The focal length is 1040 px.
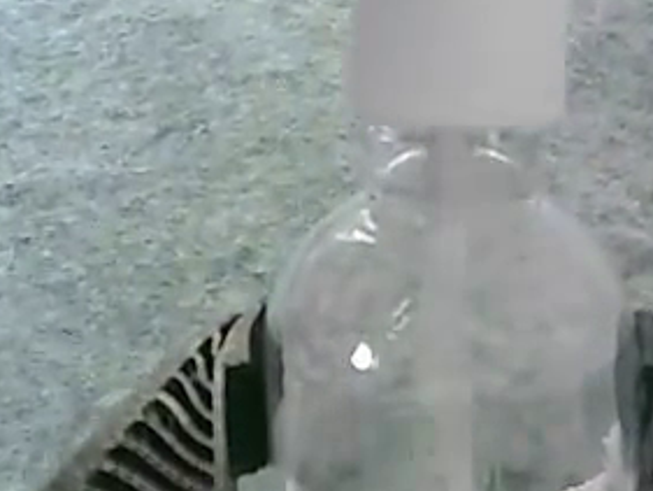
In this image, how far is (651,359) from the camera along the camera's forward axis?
112 mm

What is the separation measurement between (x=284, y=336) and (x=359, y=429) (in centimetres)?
1.3

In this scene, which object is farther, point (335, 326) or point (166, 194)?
point (166, 194)

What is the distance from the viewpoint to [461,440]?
0.116 meters

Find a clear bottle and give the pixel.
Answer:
[451,461]

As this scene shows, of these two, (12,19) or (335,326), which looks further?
(12,19)

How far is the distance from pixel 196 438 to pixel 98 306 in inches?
10.09

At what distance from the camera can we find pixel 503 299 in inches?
4.37

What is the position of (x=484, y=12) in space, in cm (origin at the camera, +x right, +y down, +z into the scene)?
(1.4, -2.1, 9.3)

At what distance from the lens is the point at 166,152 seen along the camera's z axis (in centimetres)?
39.9

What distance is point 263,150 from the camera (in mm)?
390

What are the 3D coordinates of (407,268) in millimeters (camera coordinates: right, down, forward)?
(9, 3, 112)

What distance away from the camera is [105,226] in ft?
1.243

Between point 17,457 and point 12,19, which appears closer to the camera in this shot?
point 17,457

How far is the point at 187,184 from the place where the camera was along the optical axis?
1.267ft

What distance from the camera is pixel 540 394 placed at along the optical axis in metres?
0.114

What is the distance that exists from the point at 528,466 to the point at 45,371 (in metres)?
0.249
